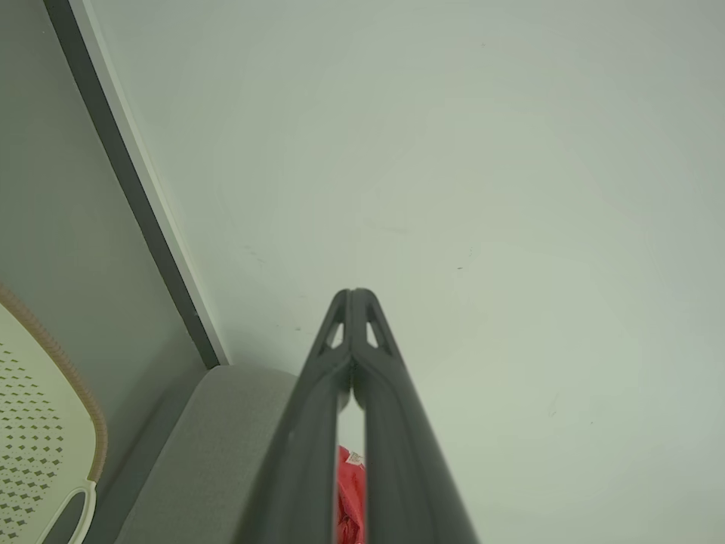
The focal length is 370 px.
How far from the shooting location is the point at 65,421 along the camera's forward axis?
14.57 inches

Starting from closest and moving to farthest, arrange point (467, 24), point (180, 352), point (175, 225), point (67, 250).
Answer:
point (467, 24), point (67, 250), point (175, 225), point (180, 352)

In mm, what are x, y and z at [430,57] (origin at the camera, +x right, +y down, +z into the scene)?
(82, -260, 453)

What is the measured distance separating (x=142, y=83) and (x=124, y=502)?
2.145 feet

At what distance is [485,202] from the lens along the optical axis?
511 mm

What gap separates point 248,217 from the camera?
2.080 ft

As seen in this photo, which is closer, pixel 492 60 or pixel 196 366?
pixel 492 60

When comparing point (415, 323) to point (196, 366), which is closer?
point (415, 323)

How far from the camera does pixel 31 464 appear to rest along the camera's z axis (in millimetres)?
369

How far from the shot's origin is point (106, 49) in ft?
1.671

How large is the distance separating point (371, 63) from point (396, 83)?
0.042m

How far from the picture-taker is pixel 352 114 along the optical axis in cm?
53.5

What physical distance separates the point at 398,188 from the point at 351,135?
10.5 centimetres

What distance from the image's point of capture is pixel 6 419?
0.362 metres

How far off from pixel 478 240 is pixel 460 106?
0.600 feet

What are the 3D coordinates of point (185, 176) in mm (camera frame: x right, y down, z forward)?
(-292, -158, 600)

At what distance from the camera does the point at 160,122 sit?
1.834ft

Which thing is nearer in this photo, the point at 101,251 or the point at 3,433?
the point at 3,433

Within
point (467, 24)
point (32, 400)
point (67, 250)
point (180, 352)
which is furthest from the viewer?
point (180, 352)

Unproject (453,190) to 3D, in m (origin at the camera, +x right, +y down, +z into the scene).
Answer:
(0.127, -0.113, 0.518)

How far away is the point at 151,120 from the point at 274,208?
22.8cm

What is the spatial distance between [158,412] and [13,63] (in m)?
0.618

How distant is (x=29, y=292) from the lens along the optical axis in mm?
472
